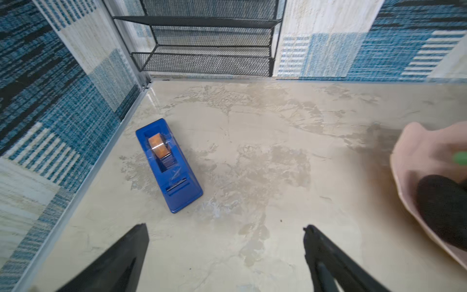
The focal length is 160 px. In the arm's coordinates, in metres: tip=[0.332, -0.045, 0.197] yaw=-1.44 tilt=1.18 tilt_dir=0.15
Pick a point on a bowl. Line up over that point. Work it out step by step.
Bowl: at (414, 152)
Where the gripper would land: (233, 267)
Gap right in the picture ≈ 0.320 m
Gap up in the picture ≈ 0.147 m
Picture right, in the arm's axes = (cos(yaw), sin(yaw)) = (cos(-1.44), sin(-1.44)) = (0.130, -0.991)
Picture up, in the arm's axes = (-sin(yaw), cos(yaw)) = (0.991, 0.130)
Move = gap right × picture right + gap up × picture up = 0.320 × (0.130, -0.991) + 0.147 × (0.991, 0.130) = (0.187, -0.298) m
Goal = tip + move = (0.332, -0.045) + (0.187, -0.298) = (0.519, -0.343) m
Distance to move = √(0.187² + (-0.298)²) = 0.352 m
Already lined up (within 0.02 m)? 0.352 ≥ 0.02, so no
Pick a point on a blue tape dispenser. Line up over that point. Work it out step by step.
Blue tape dispenser: at (169, 164)
Where the gripper would land: (233, 267)
Gap right in the picture ≈ -0.107 m
Gap up in the picture ≈ 0.133 m
Picture right, in the arm's axes = (cos(yaw), sin(yaw)) = (cos(-1.44), sin(-1.44)) = (0.130, -0.991)
Picture up, in the arm's axes = (-sin(yaw), cos(yaw)) = (0.991, 0.130)
Move = gap right × picture right + gap up × picture up = -0.107 × (0.130, -0.991) + 0.133 × (0.991, 0.130) = (0.118, 0.123) m
Goal = tip + move = (0.332, -0.045) + (0.118, 0.123) = (0.450, 0.078) m
Distance to move = √(0.118² + 0.123²) = 0.170 m
Already lined up (within 0.02 m)? 0.170 ≥ 0.02, so no
